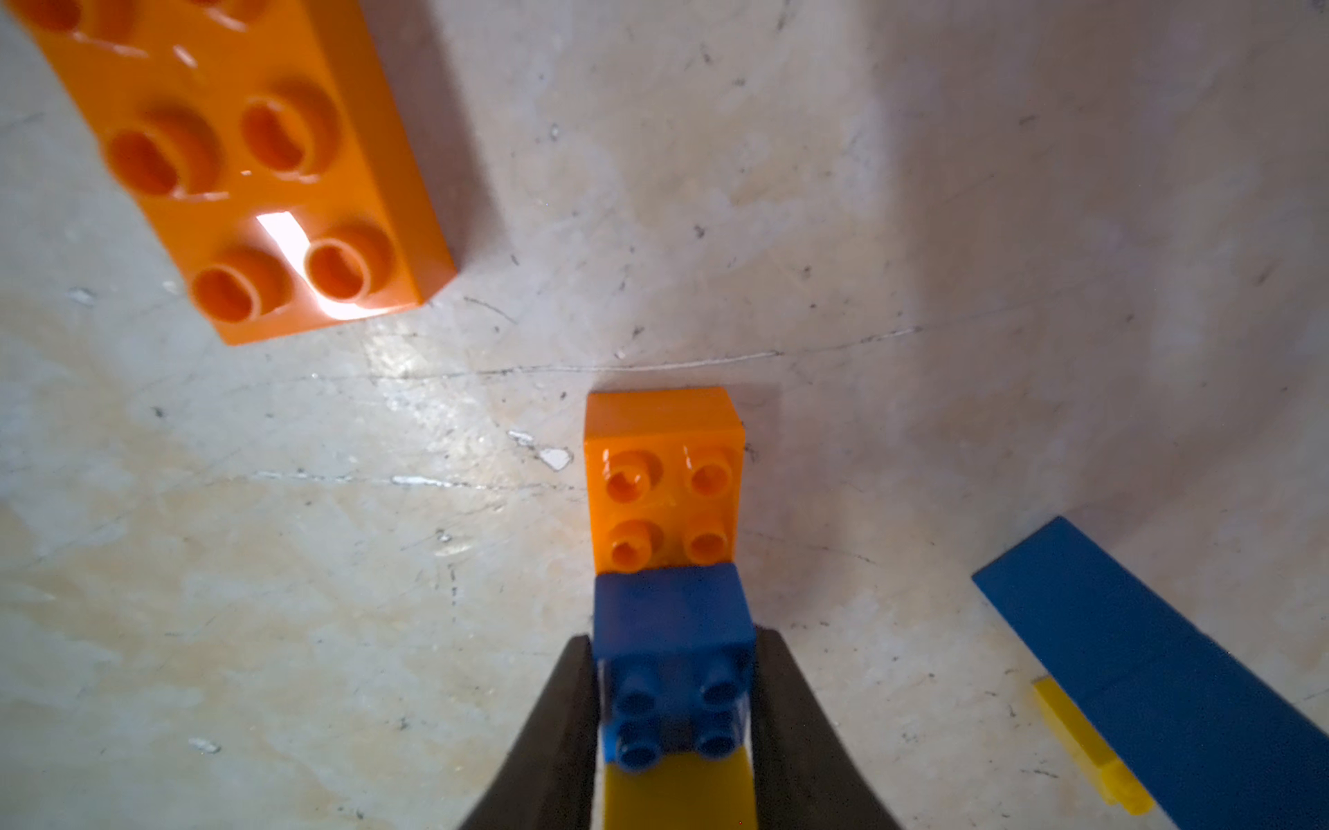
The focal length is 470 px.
Who is nearer to the camera, the long blue brick at <1150, 683> or the small blue brick at <673, 631>? Answer: small blue brick
Depth of the orange brick at <662, 496> from the viewer in cm? Just the number. Answer: 9.3
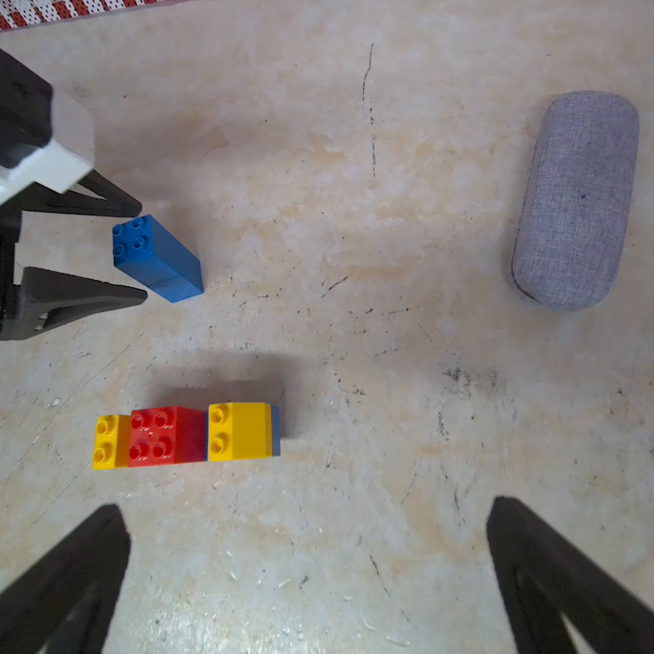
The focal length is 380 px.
Depth of the grey fabric case at <574, 198> from the viewer in cm? Just the number. Answer: 25.7
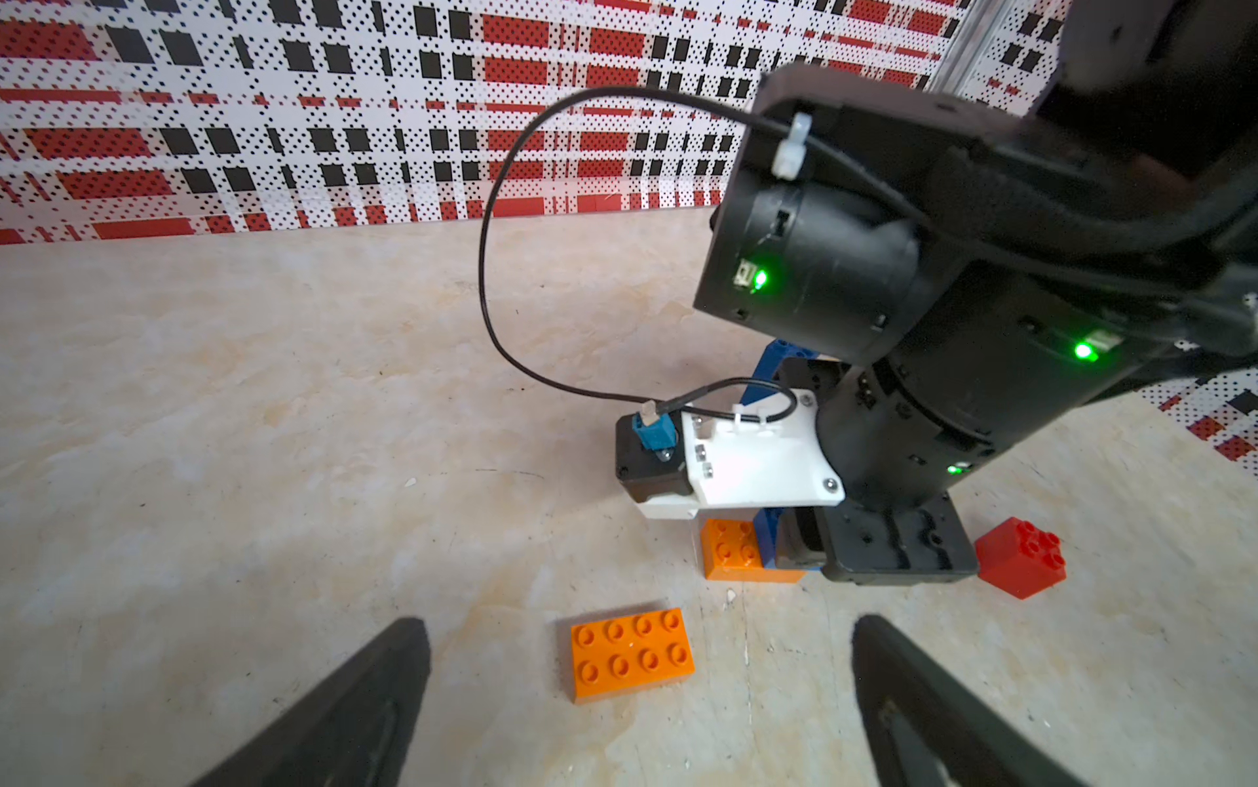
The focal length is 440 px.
Depth of the loose orange eight-stud lego brick at <630, 654> from the viewer in cm? Just the number. Answer: 23.3
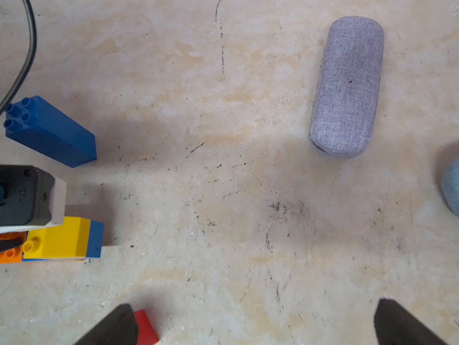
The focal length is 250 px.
Depth of the lilac-grey case at <345, 85> from the viewer in cm? Just the number. Answer: 25.7
